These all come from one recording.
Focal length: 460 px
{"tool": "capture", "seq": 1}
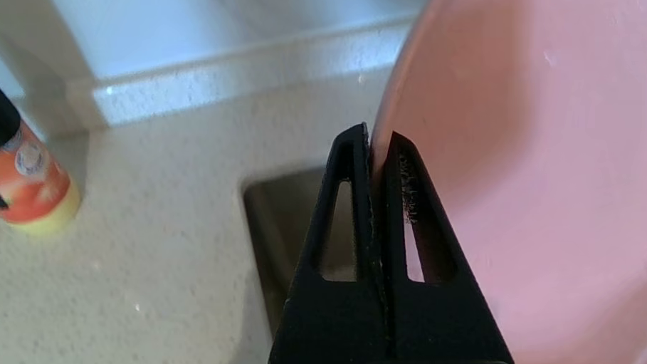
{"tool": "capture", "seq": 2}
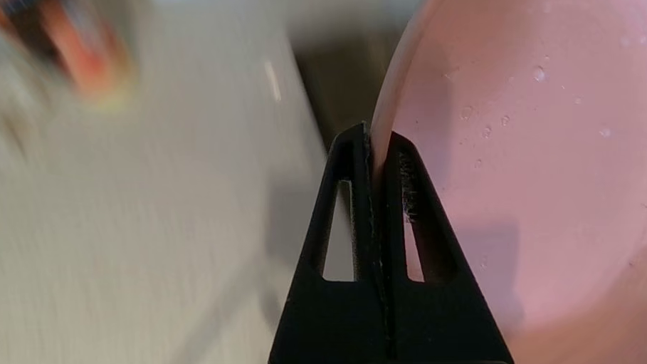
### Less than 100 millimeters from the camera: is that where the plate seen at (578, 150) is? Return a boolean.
False

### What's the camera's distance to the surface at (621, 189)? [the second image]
200 millimeters

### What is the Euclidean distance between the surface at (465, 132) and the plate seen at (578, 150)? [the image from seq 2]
61 millimeters

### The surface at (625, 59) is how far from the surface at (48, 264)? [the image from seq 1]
385 millimeters

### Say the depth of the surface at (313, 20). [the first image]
410 millimeters

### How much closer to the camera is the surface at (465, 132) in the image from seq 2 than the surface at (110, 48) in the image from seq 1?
220 millimeters

